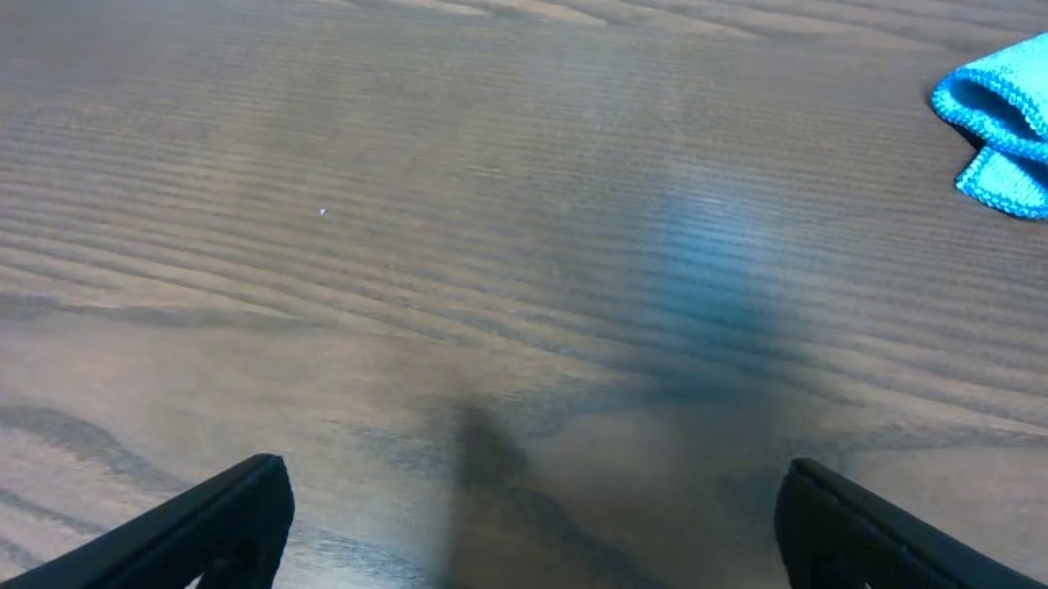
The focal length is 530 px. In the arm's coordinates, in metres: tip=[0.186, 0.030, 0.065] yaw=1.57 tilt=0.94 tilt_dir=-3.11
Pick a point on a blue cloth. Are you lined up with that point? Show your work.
Blue cloth: pixel (991, 97)
Spot straight below the gripper: (535, 522)
Gap right in the image ≈ 0.183 m
Gap up in the image ≈ 0.155 m
Image right, in the arm's axes = (cos(yaw), sin(yaw)) = (cos(1.57), sin(1.57)) = (0.001, 1.000)
Image up, in the arm's axes = (-sin(yaw), cos(yaw)) = (-1.000, 0.001)
Move = gap right · image right + gap up · image up = 0.183 · (0.001, 1.000) + 0.155 · (-1.000, 0.001) = (-0.155, 0.183) m
New position = tip + move = (0.186, 0.030) + (-0.155, 0.183) = (0.031, 0.213) m
Distance to move = √((-0.155)² + 0.183²) = 0.240 m
Lined up (within 0.02 m)? 0.240 ≥ 0.02, so no
